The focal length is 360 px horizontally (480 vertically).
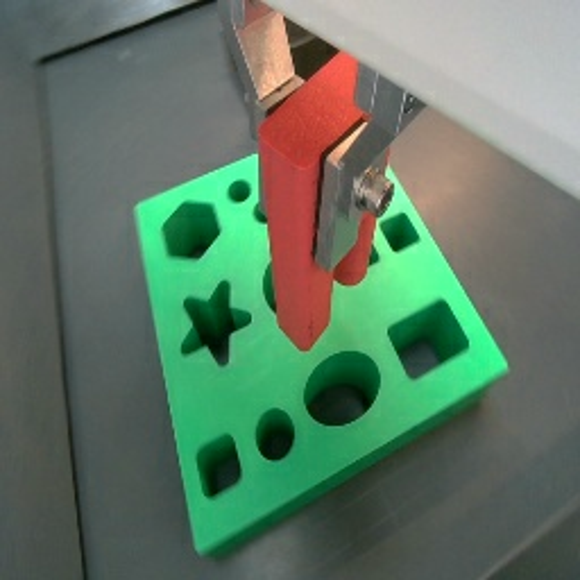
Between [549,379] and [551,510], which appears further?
[549,379]

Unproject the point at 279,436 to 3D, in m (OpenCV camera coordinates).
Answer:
(-0.003, 0.084, 0.278)

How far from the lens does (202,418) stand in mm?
246

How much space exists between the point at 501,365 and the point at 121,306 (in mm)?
328

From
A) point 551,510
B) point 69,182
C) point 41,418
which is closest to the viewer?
point 551,510

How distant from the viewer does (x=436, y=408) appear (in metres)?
0.241

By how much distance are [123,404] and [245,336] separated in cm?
12.4

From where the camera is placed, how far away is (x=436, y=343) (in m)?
0.303

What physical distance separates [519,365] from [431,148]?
20.7cm

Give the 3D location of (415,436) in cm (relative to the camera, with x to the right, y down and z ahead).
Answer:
(10.0, 8.2, 26.8)

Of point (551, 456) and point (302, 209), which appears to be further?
point (551, 456)

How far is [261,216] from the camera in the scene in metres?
0.328

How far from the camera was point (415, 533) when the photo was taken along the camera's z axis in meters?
0.255

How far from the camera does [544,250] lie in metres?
0.348

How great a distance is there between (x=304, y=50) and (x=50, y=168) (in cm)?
32.4

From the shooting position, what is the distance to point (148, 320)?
0.336 m

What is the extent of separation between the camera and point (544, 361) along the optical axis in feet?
0.993

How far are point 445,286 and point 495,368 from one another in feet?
0.187

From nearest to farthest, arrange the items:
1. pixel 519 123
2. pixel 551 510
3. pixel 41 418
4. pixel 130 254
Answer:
pixel 519 123 → pixel 551 510 → pixel 41 418 → pixel 130 254

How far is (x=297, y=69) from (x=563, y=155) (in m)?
0.410

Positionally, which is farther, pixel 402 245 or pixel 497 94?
pixel 402 245

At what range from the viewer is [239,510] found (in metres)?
0.222

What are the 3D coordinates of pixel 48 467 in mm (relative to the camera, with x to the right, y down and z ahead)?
(-177, 99, 265)
